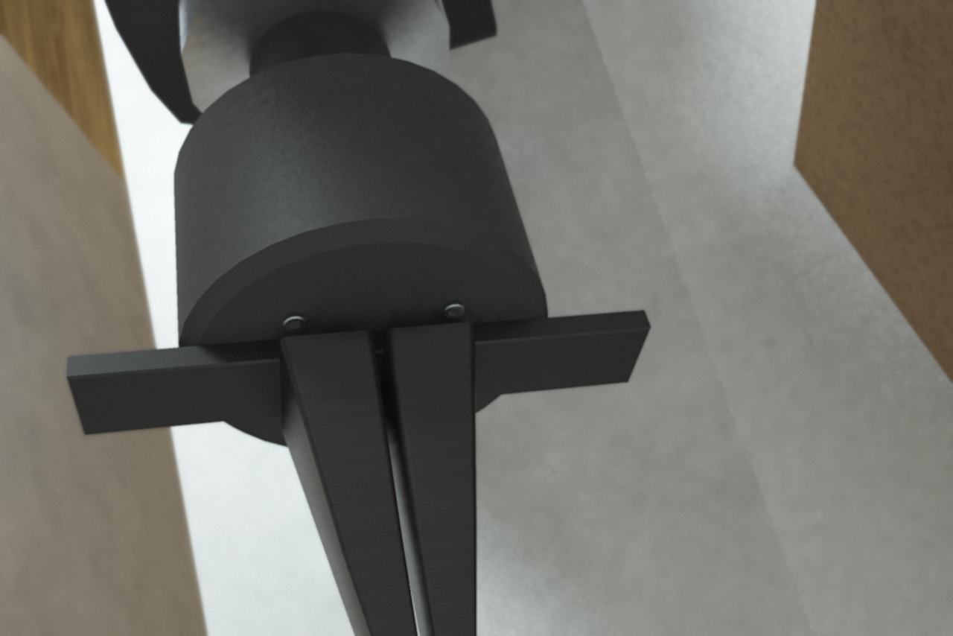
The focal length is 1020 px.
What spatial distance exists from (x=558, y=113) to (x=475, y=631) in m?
0.293

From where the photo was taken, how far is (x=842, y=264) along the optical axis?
379mm

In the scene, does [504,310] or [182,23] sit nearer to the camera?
[504,310]

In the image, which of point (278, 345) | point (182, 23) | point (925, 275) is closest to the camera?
point (278, 345)

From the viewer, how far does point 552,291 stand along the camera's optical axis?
1.302 feet

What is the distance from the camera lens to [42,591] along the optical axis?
0.626 metres

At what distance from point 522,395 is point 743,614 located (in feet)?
0.355

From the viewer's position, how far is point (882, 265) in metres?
0.363

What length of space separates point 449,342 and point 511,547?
0.518 feet

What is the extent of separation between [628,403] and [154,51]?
198 mm

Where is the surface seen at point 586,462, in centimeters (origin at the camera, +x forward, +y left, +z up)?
(36.2, -3.9, -5.1)

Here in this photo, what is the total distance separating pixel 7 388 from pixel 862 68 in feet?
1.895

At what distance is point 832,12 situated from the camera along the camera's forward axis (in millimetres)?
319

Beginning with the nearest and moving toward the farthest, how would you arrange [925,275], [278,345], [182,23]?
[278,345], [182,23], [925,275]

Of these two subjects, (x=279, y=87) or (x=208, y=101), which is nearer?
(x=279, y=87)

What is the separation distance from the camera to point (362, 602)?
185mm

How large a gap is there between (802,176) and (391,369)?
9.68 inches

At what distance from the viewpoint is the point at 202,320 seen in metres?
0.211

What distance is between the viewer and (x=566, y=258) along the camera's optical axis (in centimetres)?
40.3

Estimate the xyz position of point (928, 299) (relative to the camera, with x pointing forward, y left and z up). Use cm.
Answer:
(34.0, -15.1, 0.6)

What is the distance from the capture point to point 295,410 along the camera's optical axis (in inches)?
8.21

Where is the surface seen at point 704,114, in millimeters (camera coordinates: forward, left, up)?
(422, -94, 84)
